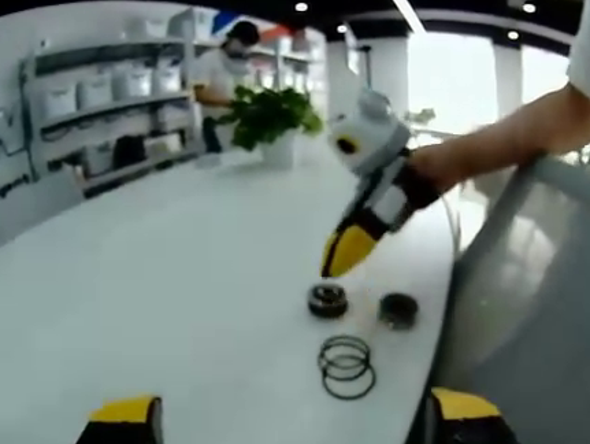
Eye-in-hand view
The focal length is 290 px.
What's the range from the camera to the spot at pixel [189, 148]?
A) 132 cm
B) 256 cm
B
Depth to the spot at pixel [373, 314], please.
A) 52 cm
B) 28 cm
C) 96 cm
B
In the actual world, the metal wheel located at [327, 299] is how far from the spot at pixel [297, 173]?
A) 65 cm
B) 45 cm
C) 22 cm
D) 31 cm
A
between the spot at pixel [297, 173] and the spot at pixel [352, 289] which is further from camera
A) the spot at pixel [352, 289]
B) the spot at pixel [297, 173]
B
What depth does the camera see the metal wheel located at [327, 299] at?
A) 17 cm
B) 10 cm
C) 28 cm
C
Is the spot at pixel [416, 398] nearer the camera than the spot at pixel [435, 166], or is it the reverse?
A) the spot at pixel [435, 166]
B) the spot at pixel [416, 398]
B
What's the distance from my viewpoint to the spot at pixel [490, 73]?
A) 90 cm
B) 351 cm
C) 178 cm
B
